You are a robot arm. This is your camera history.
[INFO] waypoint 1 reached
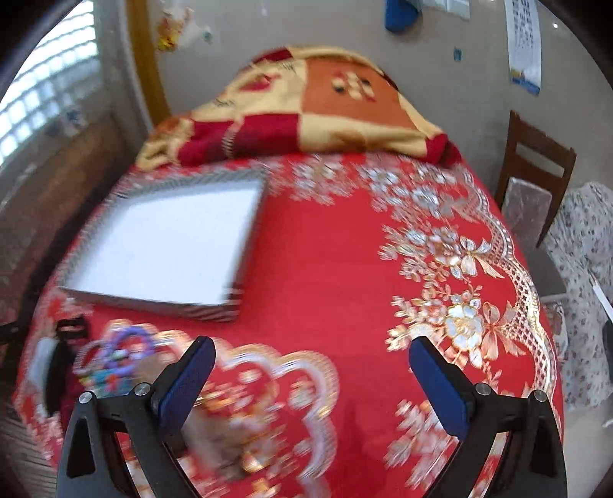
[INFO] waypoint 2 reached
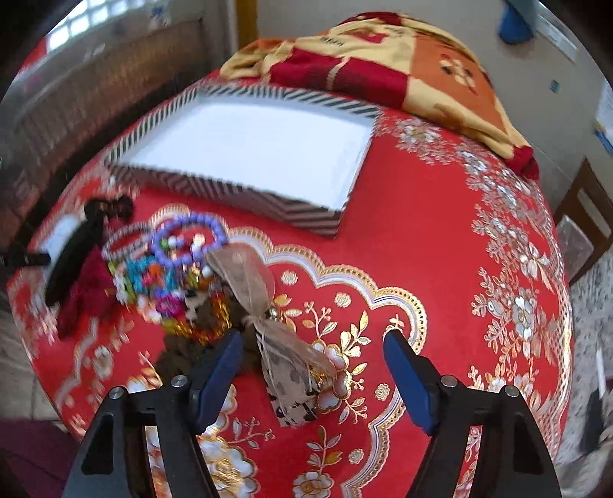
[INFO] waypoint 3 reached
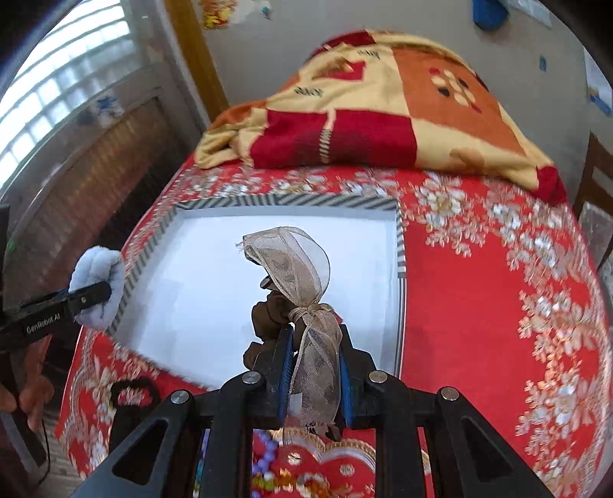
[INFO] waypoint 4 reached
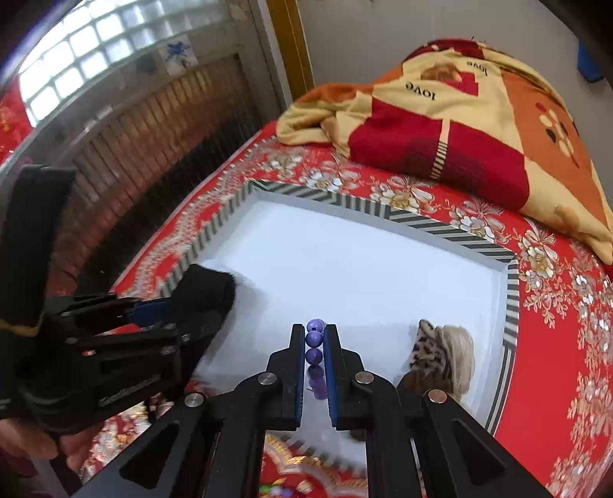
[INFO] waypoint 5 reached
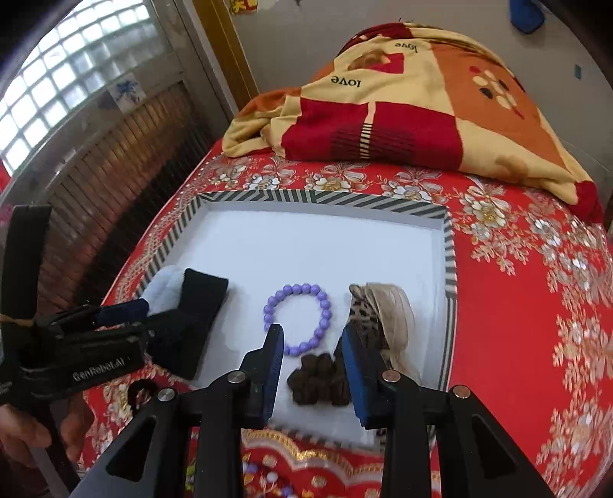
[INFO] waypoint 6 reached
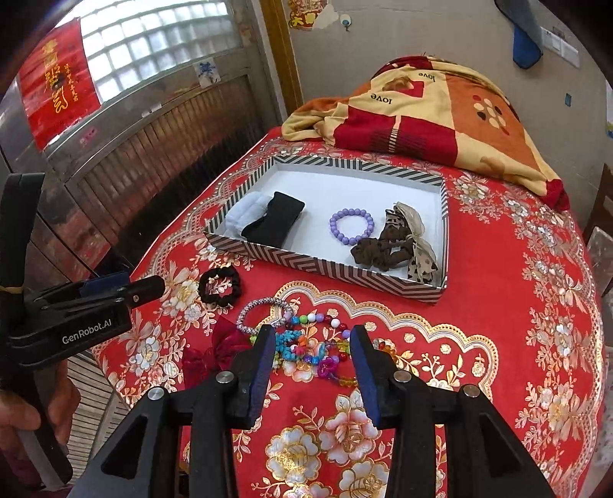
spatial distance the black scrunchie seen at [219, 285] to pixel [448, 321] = 11 inches
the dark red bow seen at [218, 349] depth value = 9 inches
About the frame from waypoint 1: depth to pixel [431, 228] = 11 inches
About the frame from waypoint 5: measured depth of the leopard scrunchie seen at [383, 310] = 6 inches
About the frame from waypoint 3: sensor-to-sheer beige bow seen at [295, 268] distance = 5 inches
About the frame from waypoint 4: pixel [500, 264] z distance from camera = 7 inches
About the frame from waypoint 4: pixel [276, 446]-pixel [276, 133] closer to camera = pixel [276, 446]
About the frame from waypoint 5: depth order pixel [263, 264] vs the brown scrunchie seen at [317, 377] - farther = pixel [263, 264]
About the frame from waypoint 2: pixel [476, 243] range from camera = 8 inches
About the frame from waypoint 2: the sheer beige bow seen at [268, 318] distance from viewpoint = 6 inches
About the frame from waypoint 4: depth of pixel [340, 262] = 9 inches
